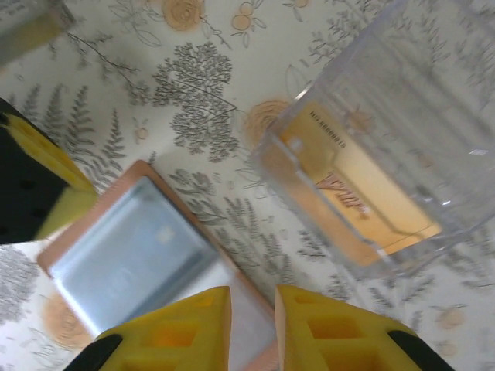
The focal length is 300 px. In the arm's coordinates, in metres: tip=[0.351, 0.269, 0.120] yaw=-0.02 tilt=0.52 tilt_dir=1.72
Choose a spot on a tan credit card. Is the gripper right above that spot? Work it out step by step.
Tan credit card: pixel (387, 218)
Spot straight below the gripper: (267, 251)
Gap right in the picture ≈ 0.065 m
Gap up in the picture ≈ 0.021 m
Picture right, in the arm's axes = (cos(yaw), sin(yaw)) = (cos(-0.02), sin(-0.02)) = (1.000, -0.020)
Picture up, in the arm's axes = (-sin(yaw), cos(yaw)) = (0.020, 1.000)
Move = gap right × picture right + gap up × picture up = 0.065 × (1.000, -0.020) + 0.021 × (0.020, 1.000) = (0.065, 0.020) m
Goal = tip + move = (0.351, 0.269) + (0.065, 0.020) = (0.416, 0.289) m
Length of the move = √(0.065² + 0.020²) = 0.068 m
Lined up (within 0.02 m)? 0.068 ≥ 0.02, so no
